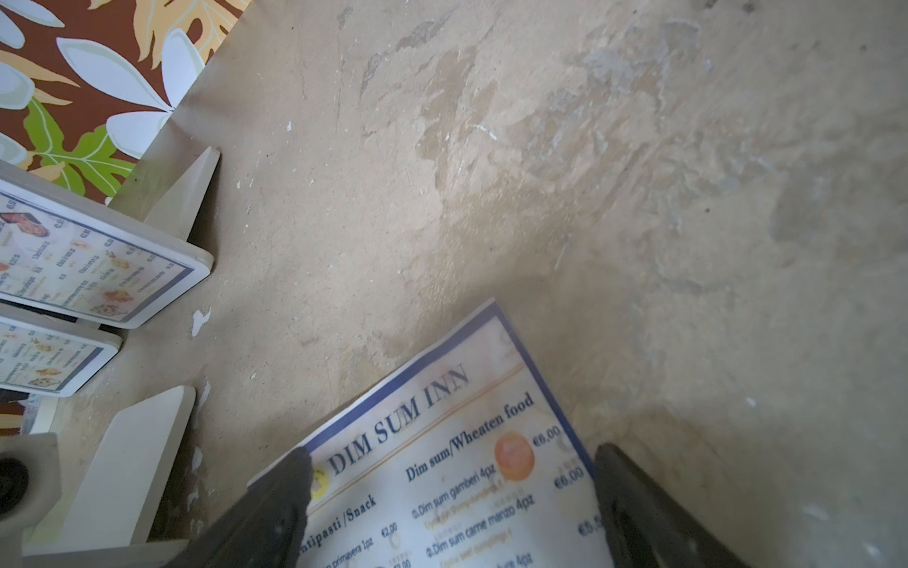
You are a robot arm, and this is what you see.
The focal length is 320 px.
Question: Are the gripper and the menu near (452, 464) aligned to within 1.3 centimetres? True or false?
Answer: False.

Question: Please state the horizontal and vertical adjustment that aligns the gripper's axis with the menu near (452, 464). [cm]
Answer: Left 0.1 centimetres, down 2.4 centimetres.

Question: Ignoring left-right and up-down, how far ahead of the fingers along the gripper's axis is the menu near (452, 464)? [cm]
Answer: 1.8 centimetres.

